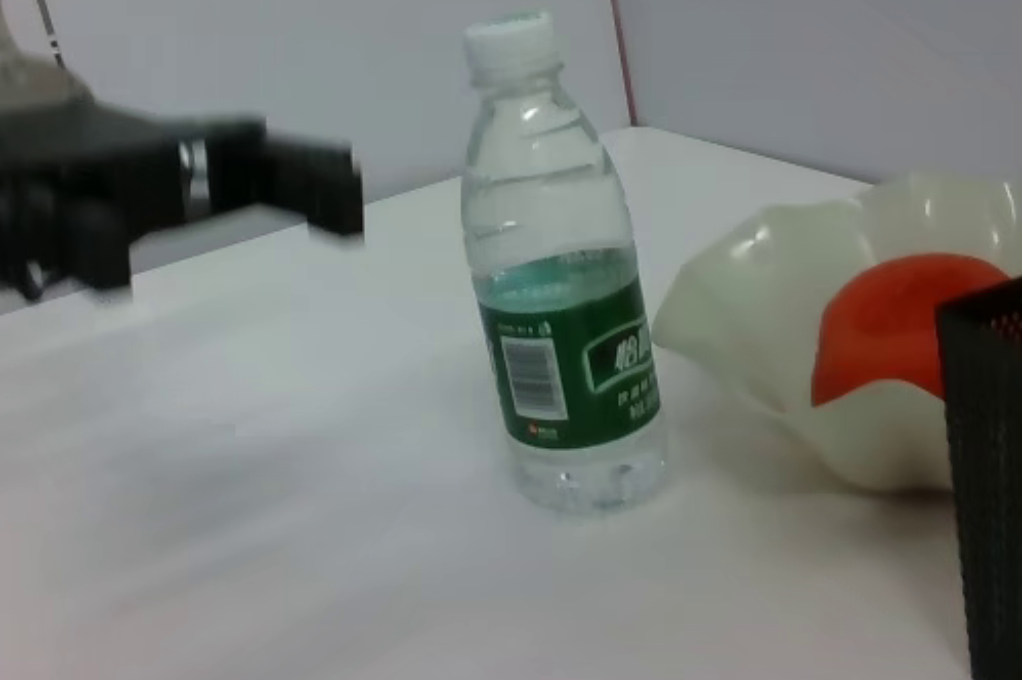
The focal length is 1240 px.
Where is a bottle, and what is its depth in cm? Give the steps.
Pixel: (547, 220)
Edges: (512, 16), (594, 511)
Apparent span = √((594 - 512)² + (511 - 16)²) = 502 px
Actual span ≈ 17.9 cm
Depth = focal length × actual span / apparent span = 1240 × 17.9 / 502 = 44.2 cm
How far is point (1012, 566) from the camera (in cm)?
30.4
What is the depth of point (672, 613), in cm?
39.2
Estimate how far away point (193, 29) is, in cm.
84.9
